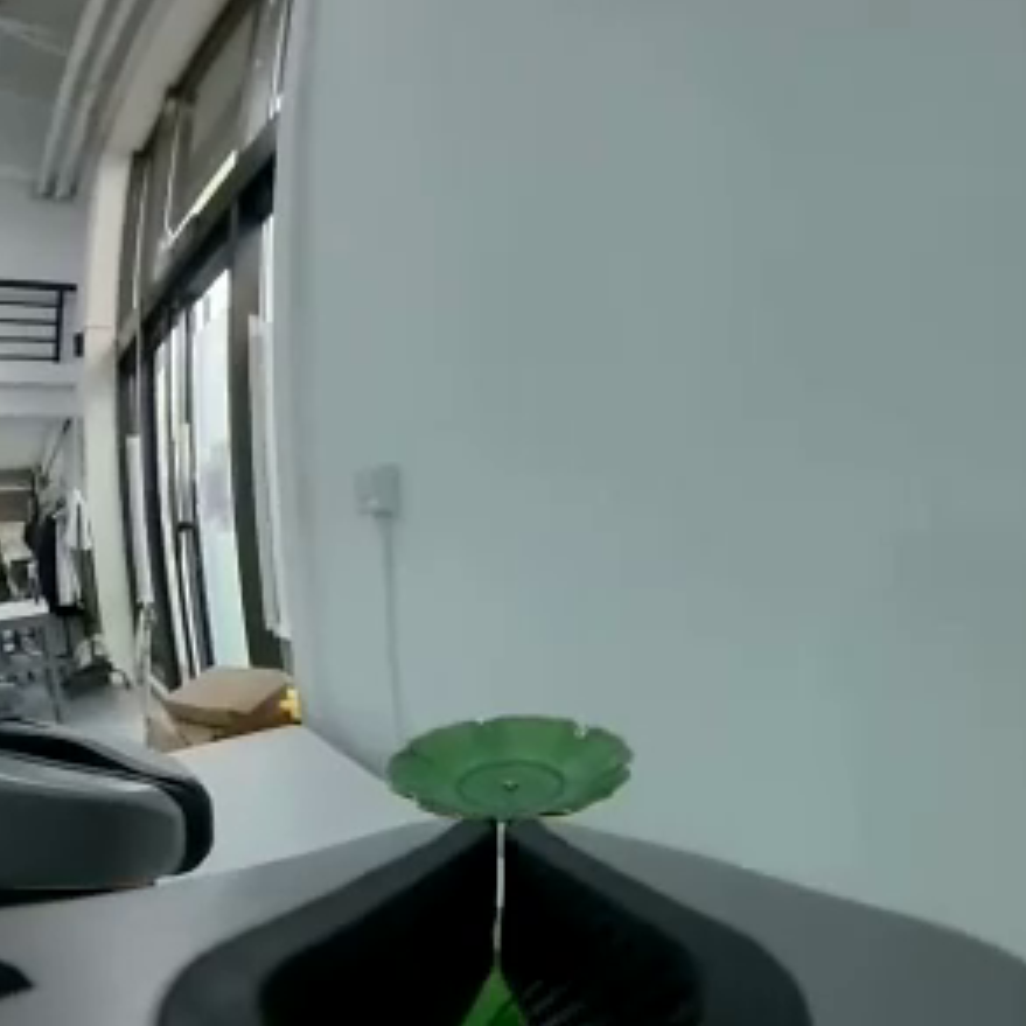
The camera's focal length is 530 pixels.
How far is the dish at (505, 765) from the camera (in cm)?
37.0
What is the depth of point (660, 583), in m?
0.604
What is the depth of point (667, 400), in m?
0.571
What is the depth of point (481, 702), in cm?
82.2
